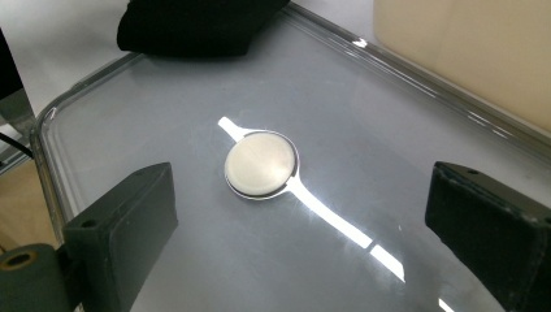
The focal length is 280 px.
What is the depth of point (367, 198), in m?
0.129
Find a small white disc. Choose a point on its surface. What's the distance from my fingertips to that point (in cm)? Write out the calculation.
Where the fingertips would meet: at (297, 171), depth ≈ 11.2 cm
Small white disc: at (260, 160), depth ≈ 14.2 cm
Ahead = object depth - fingertip depth = 14.2 - 11.2 = 3.0 cm
Right of the fingertips ≈ -1.6 cm
Down from the fingertips ≈ -0.4 cm
Distance = √(ahead² + right² + down²) = √(3.0² + (-1.6)² + (-0.4)²) = 3.4 cm
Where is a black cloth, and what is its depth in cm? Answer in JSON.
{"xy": [195, 29], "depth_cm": 19.9}
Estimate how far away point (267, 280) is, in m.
0.118
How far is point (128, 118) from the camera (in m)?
0.184
